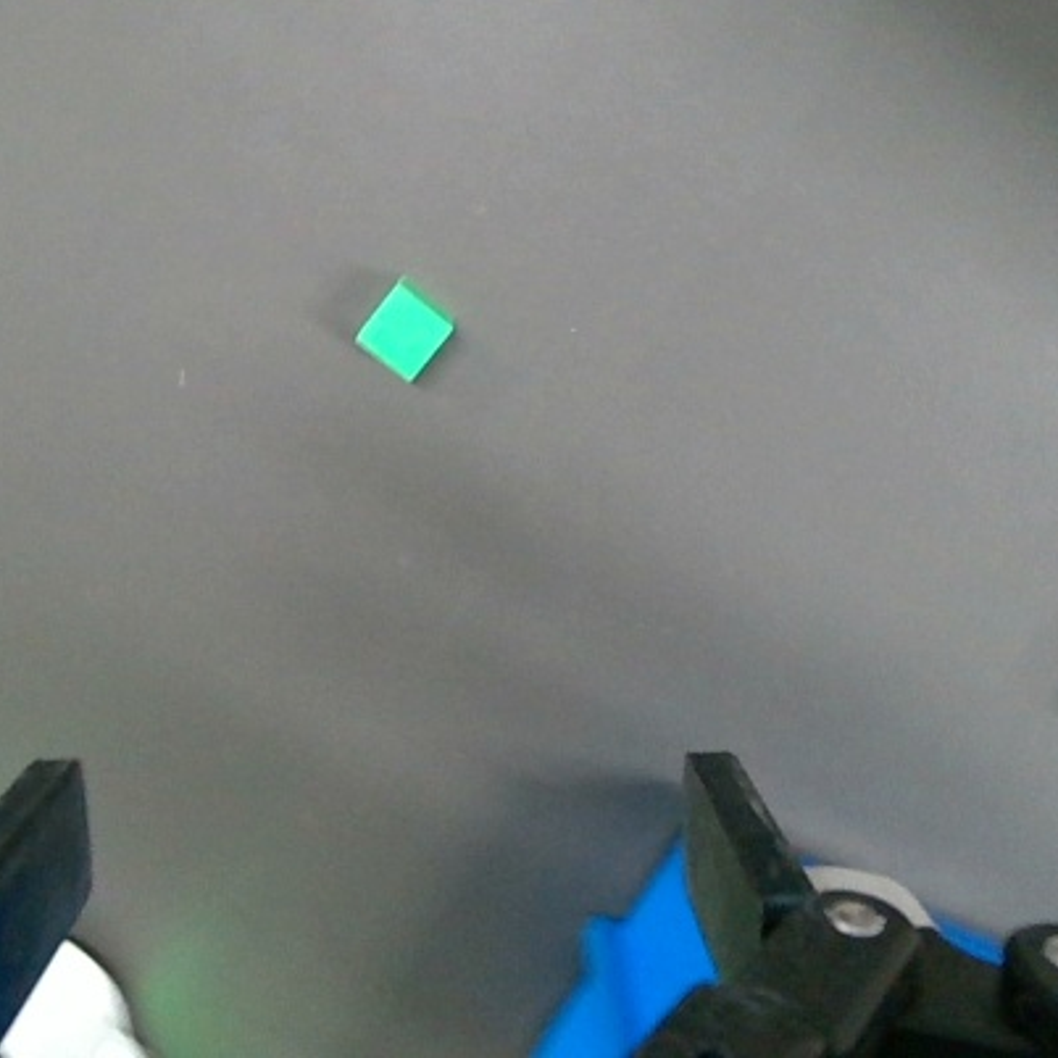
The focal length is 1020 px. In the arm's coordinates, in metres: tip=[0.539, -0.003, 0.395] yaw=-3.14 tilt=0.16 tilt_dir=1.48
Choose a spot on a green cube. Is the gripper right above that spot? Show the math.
Green cube: at (406, 332)
Going straight down, the gripper lands at: (443, 369)
Error right in the image ≈ -0.018 m
Error up in the image ≈ 0.022 m
Image right, in the arm's axes = (cos(yaw), sin(yaw)) = (cos(-3.14), sin(-3.14)) = (-1.000, -0.002)
Image up, in the arm's axes = (-sin(yaw), cos(yaw)) = (0.002, -1.000)
Move = error right × image right + error up × image up = -0.018 × (-1.000, -0.002) + 0.022 × (0.002, -1.000) = (0.018, -0.022) m
Goal = tip + move = (0.539, -0.003) + (0.018, -0.022) = (0.557, -0.025) m
Length of the move = √(0.018² + (-0.022)²) = 0.028 m
Lined up (within 0.02 m)? 0.028 ≥ 0.02, so no
